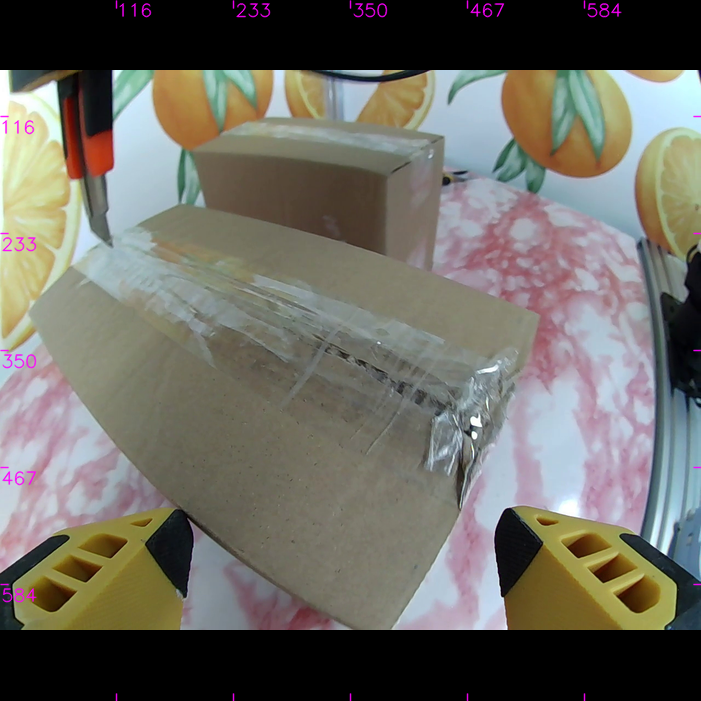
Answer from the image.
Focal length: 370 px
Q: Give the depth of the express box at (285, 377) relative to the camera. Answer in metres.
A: Around 0.117 meters.
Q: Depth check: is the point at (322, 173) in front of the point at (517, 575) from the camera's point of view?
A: No.
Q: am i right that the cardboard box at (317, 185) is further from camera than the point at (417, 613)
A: Yes.
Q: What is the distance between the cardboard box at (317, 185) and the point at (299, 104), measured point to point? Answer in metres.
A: Around 0.549 meters.
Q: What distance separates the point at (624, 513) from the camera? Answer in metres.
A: Around 0.212 meters.
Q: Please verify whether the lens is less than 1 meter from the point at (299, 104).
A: Yes.
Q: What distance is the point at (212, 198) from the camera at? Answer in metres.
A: Around 0.358 meters.
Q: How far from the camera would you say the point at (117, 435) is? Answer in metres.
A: Around 0.102 meters.
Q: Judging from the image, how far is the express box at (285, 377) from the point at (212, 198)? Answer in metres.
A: Around 0.322 meters.
